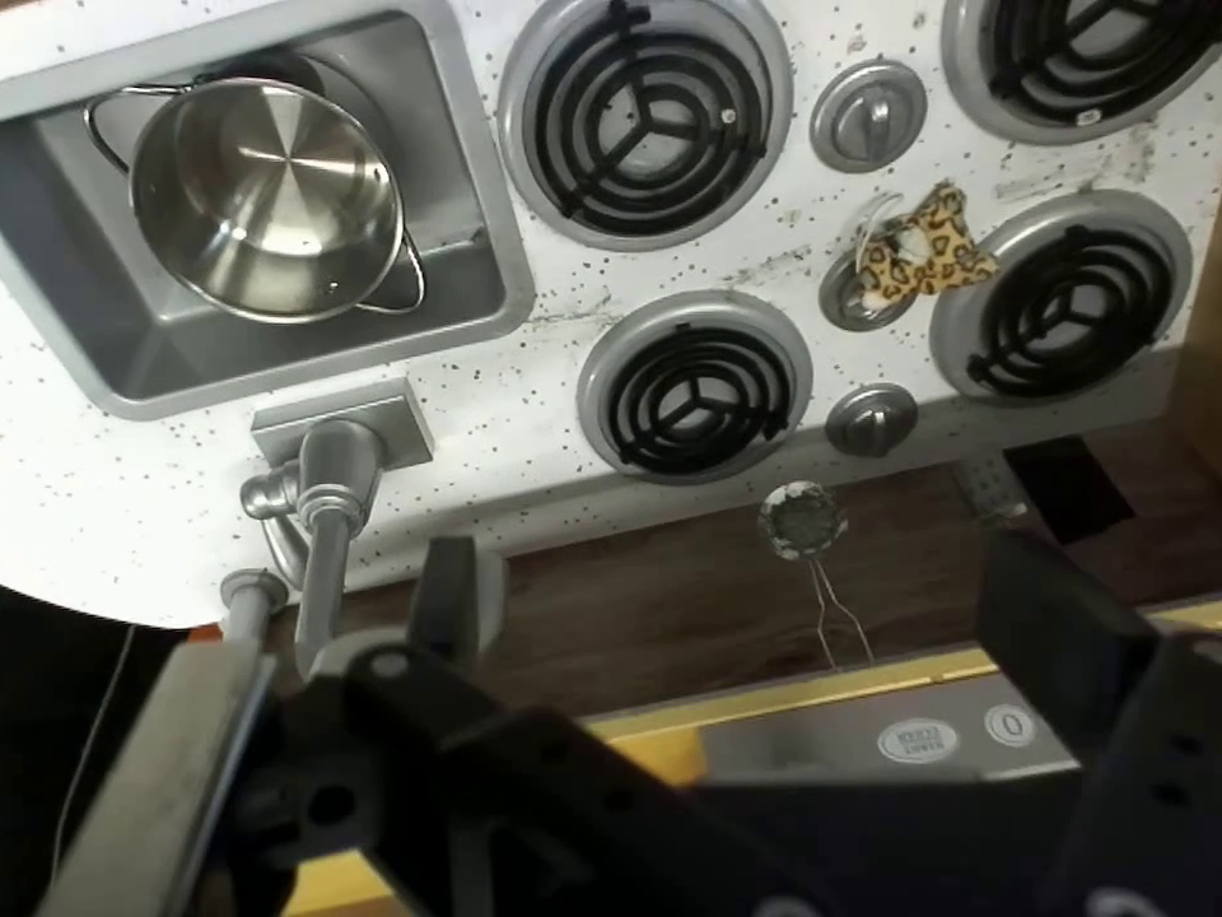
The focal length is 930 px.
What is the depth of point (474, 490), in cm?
57.9
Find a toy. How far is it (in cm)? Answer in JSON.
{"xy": [927, 250], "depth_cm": 48.0}
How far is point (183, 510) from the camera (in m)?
0.583
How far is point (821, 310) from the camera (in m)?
0.505
